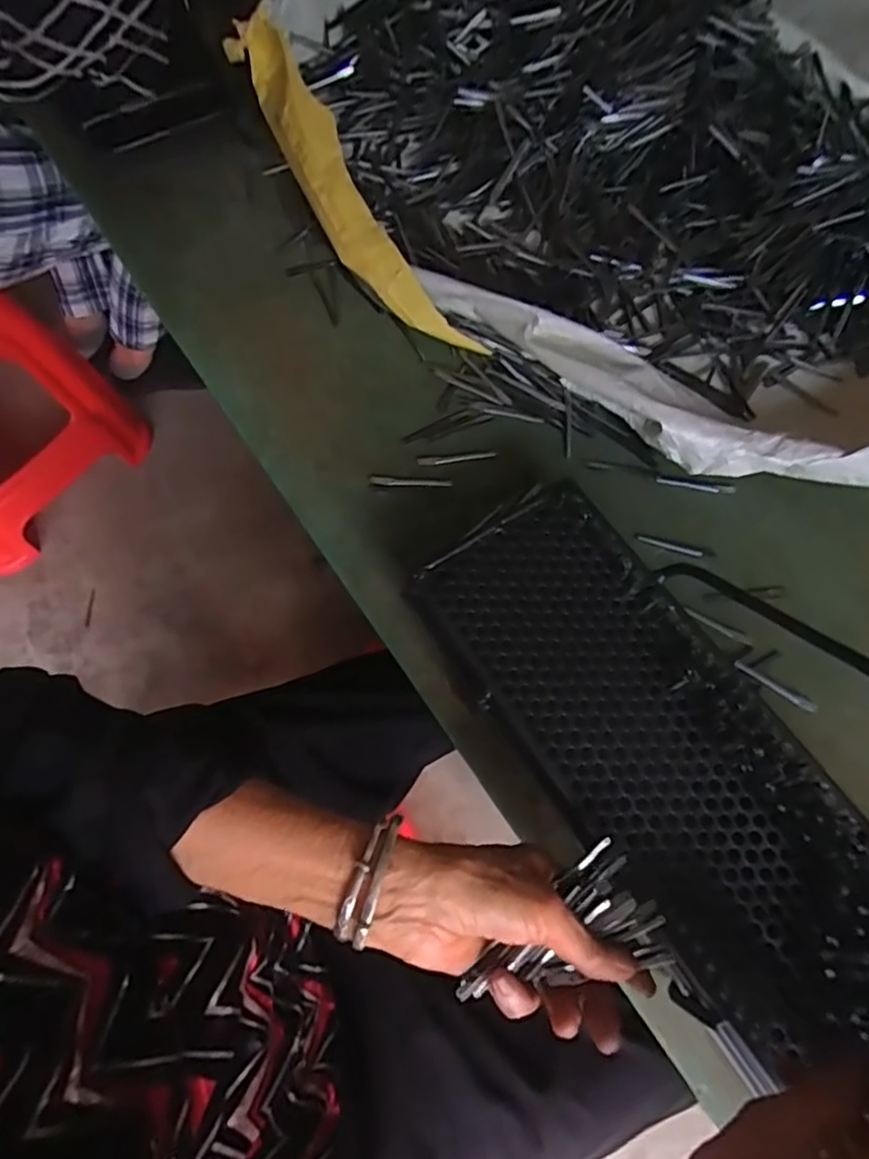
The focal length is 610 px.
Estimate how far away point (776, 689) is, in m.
0.460
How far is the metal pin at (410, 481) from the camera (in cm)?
51.5
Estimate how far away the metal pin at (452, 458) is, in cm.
51.5
